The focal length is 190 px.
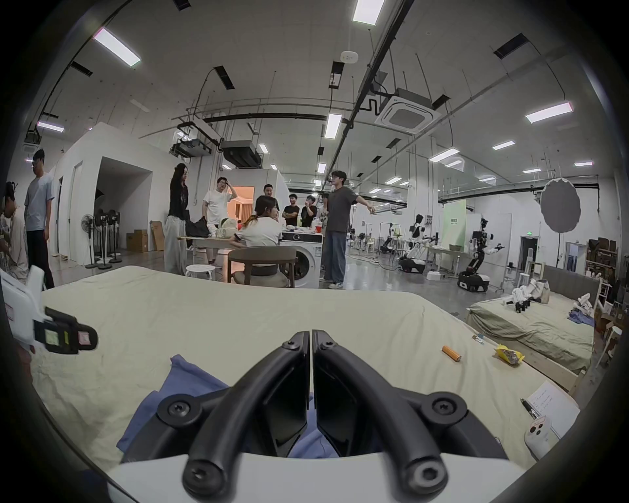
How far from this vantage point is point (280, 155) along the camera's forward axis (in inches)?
324.42

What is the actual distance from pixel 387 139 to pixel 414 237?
5294 millimetres

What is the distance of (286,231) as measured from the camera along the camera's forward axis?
2075 millimetres

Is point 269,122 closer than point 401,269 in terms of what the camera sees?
No

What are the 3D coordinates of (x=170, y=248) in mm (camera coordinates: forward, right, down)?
(2062, -1978, -52)

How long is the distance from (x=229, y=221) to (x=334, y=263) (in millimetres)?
1656

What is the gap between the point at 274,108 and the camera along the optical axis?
5.14 m

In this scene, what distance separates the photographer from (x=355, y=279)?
3.54 meters

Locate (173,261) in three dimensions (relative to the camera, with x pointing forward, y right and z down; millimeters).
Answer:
(2111, -1958, 134)

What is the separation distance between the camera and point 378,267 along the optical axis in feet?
16.59

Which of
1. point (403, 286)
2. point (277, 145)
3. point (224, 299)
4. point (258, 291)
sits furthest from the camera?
point (277, 145)

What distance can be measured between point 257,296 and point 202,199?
6652 millimetres

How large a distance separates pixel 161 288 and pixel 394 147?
31.987 ft

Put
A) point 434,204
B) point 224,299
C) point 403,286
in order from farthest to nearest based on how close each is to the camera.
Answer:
point 434,204 > point 403,286 > point 224,299

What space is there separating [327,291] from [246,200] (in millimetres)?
7178

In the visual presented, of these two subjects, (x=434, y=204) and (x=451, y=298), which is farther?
(x=434, y=204)

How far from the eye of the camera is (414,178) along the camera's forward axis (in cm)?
626.4

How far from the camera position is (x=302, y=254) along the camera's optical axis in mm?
2118

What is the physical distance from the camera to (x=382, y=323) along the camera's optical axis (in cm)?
64.5

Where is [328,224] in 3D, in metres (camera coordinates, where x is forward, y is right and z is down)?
(2.873, 0.222, -0.427)

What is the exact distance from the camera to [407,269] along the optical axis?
14.735 feet

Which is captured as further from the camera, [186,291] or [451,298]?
[451,298]

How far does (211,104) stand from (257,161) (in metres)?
2.92
